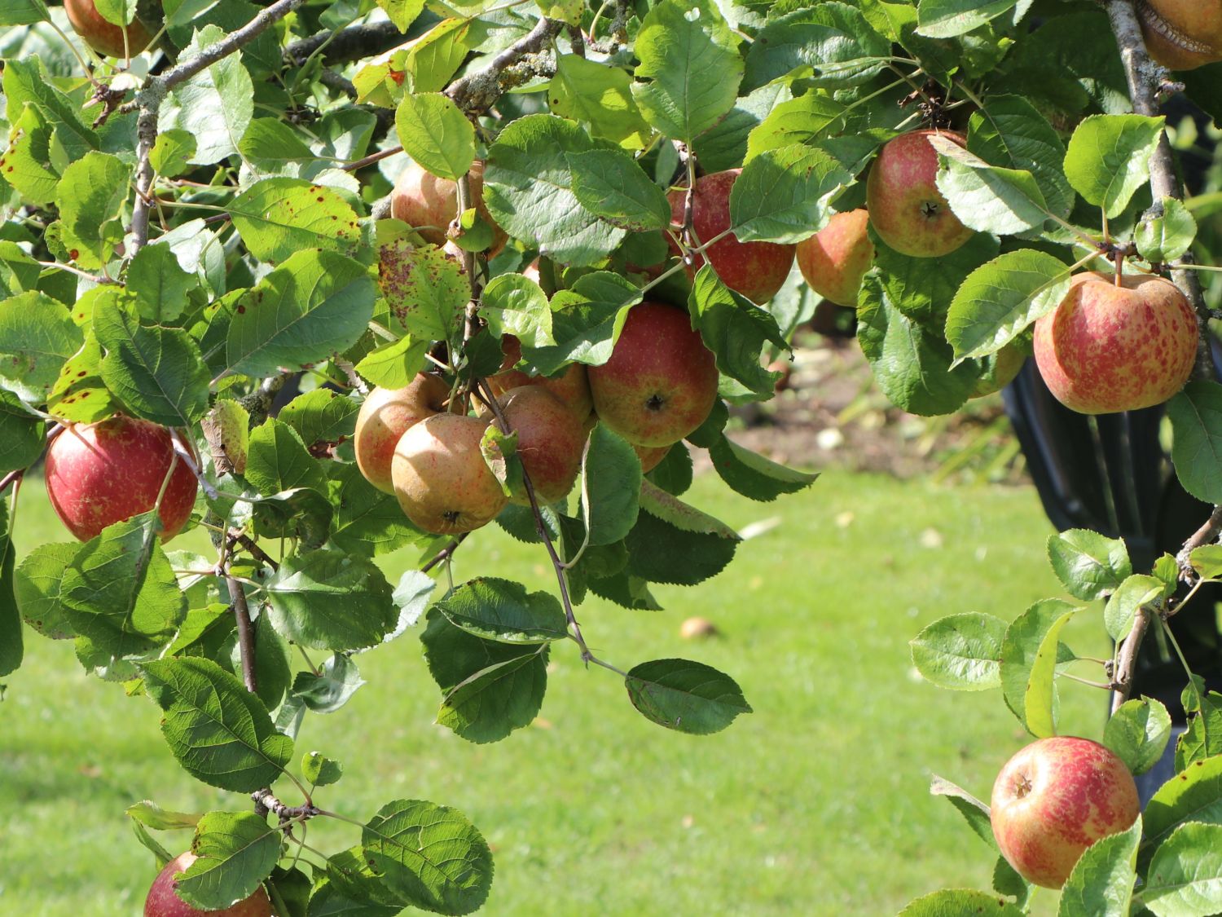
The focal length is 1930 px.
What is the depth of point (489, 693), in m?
0.903
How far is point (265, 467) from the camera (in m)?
0.891
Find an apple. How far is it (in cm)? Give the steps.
Location: (1117, 342)
Edge pixels: (1036, 364), (1195, 322)
Apparent size = √((1195 − 1036)² + (364 − 322)²) = 164 px
Real size ≈ 7.4 cm
Distance from the camera = focal length × real size / apparent size = 1930 × 7.4 / 164 = 87.1 cm
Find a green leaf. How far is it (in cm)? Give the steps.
Location: (215, 724)
Edge pixels: (153, 662), (273, 782)
Apparent size = √((273 − 153)² + (782 − 662)²) = 170 px
Real size ≈ 7.5 cm
Distance from the camera = focal length × real size / apparent size = 1930 × 7.5 / 170 = 85.1 cm
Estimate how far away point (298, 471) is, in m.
0.898
